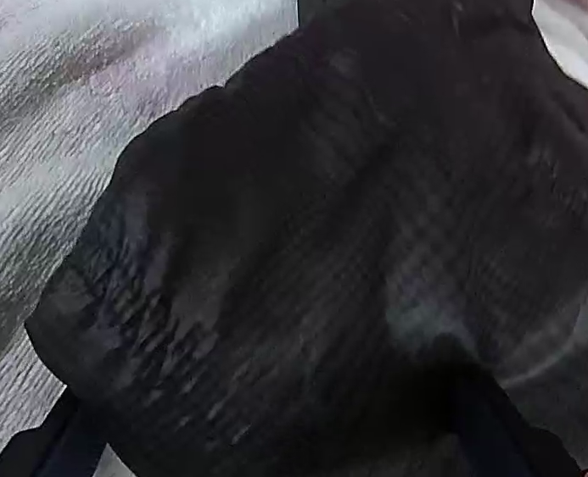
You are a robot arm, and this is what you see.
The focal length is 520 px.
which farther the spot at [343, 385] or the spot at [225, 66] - the spot at [225, 66]
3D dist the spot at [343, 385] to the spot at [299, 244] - 0.03 m
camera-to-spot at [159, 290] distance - 0.09 m
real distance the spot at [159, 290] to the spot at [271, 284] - 0.02 m
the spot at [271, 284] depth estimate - 0.10 m
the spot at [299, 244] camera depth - 0.10 m
